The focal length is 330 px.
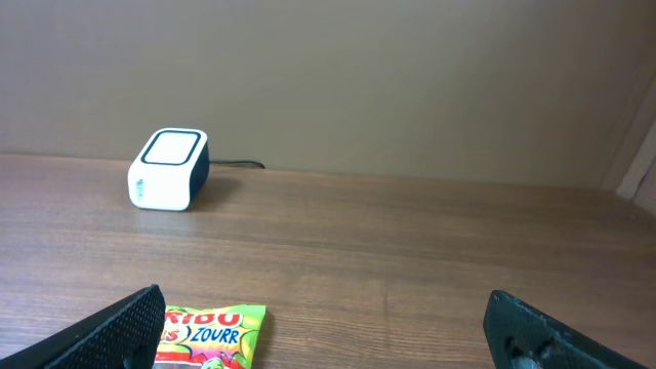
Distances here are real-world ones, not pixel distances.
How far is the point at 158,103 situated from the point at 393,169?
0.45 metres

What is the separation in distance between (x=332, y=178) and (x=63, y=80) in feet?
1.69

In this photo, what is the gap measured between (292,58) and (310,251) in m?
0.33

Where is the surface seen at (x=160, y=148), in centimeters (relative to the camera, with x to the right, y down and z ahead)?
(-25.0, -5.3, 50.3)

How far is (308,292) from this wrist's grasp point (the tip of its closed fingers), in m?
0.27

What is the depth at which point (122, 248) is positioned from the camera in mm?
402

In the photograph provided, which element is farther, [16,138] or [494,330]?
[16,138]

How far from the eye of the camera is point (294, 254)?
0.41m

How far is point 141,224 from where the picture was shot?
45.0cm

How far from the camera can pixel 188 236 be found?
0.43 metres

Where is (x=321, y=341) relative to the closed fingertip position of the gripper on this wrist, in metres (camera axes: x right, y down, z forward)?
(-0.003, 0.107, 0.203)

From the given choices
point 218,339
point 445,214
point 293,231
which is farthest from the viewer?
point 445,214

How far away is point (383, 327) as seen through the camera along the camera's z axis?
0.32 meters

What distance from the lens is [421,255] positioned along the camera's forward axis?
42.1 centimetres

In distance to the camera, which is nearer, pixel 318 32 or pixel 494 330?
pixel 494 330

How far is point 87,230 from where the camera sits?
0.43 m

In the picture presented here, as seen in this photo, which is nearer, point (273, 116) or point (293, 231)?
point (293, 231)

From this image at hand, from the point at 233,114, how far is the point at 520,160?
54.7 cm

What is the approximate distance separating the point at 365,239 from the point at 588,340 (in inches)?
15.16

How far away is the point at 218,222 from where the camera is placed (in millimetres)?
465

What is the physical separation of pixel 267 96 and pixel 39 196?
1.269 ft

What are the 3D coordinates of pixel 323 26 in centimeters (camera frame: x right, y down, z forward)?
(-0.3, -25.6, 54.0)

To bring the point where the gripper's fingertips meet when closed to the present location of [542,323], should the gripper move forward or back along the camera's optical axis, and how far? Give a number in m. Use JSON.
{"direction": "back", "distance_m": 0.023}

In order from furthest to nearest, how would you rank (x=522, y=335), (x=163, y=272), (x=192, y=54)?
(x=192, y=54) > (x=163, y=272) > (x=522, y=335)

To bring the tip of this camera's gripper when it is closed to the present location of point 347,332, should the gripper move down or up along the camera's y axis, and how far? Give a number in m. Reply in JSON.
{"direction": "down", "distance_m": 0.104}

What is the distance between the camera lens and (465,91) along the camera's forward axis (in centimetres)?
57.9

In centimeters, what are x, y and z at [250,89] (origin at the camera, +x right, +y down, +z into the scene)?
(-13.2, -16.6, 58.8)
